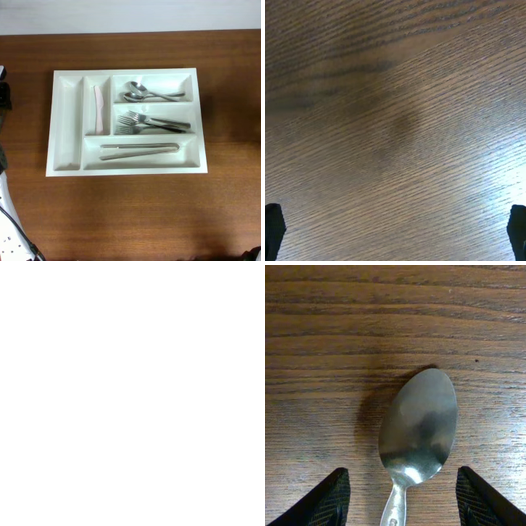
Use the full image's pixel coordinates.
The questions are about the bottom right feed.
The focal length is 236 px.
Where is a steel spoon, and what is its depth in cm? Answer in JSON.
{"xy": [418, 428], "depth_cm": 9.1}
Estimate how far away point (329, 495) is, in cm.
7.2
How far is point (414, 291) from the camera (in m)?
0.081
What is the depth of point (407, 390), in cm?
9.0
